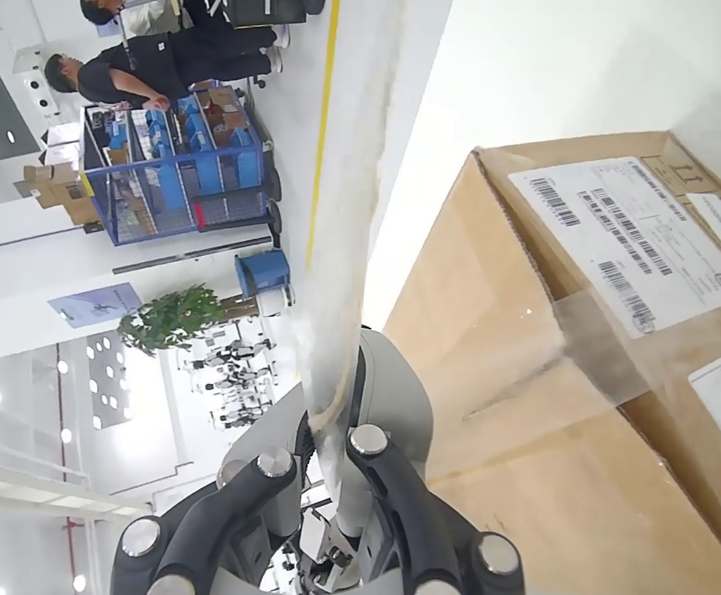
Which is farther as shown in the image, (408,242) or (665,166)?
(408,242)

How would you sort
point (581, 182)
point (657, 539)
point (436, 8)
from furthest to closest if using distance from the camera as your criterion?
point (436, 8) > point (581, 182) > point (657, 539)

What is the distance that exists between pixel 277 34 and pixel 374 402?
3.31m

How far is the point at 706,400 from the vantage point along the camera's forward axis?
0.15 metres

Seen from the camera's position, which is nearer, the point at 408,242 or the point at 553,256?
the point at 553,256

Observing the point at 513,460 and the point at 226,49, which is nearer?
the point at 513,460

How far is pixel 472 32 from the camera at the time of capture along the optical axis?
422 millimetres

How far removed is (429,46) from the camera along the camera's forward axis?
140.6 centimetres

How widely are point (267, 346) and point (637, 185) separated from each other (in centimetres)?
501.5

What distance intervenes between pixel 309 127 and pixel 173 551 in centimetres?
296.3

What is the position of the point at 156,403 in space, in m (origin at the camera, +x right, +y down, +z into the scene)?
(-2.845, 1.518, 4.643)

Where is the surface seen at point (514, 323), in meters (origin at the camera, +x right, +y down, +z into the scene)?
(0.080, 0.017, 0.204)

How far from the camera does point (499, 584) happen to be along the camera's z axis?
0.205 ft

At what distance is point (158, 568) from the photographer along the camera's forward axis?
0.175 feet

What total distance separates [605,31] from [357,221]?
1.122 feet

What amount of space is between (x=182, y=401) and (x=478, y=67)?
5.29 m

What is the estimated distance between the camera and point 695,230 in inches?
8.18

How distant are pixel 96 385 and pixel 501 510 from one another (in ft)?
18.29

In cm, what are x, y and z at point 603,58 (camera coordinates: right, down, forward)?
(18.5, -18.2, 30.6)

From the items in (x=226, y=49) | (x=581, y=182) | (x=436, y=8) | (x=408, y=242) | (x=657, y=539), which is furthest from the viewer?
(x=226, y=49)

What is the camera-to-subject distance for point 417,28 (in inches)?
56.59

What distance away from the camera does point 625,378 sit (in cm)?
15.8

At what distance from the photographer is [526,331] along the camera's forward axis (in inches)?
7.70
